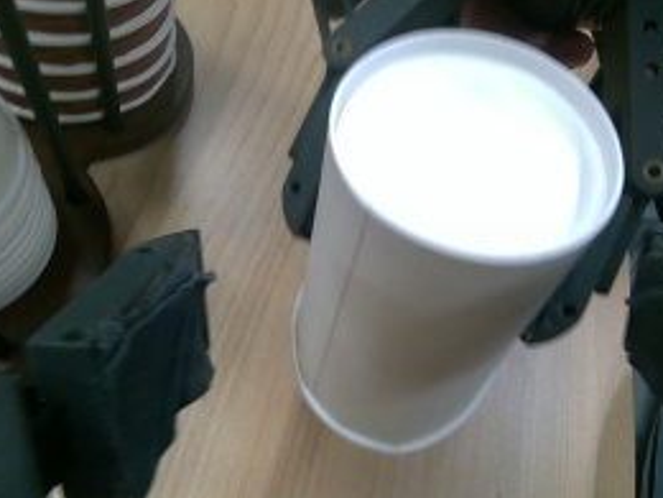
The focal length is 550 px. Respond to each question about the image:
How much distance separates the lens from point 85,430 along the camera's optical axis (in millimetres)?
65

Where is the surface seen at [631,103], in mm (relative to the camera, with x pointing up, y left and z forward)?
(32, -67, 120)

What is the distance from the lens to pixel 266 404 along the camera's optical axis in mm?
213

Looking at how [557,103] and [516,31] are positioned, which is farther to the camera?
[516,31]

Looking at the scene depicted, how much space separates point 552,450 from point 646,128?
158mm

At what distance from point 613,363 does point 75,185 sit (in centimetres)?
24.7

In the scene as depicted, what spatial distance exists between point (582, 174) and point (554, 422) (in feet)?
0.547

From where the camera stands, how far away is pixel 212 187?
0.252 meters

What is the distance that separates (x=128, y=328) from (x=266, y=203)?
0.189 metres

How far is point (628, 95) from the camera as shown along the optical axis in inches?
4.73

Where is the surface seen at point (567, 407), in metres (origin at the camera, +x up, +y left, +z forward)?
(-0.070, -0.105, 0.239)

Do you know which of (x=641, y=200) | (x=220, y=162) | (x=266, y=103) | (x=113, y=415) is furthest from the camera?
(x=266, y=103)

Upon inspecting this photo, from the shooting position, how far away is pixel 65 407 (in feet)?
0.210

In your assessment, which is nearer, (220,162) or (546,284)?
(546,284)

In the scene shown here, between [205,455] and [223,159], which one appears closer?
[205,455]

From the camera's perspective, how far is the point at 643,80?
0.121m

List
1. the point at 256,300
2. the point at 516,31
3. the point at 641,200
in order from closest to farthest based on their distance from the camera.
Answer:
1. the point at 641,200
2. the point at 516,31
3. the point at 256,300

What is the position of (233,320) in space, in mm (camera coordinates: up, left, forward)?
(-29, 39, 226)

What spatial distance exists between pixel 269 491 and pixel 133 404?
0.482 ft

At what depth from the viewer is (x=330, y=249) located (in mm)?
115

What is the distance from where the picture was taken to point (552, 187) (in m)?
0.101

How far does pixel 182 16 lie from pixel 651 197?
0.256 m

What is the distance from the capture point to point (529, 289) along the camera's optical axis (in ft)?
0.334
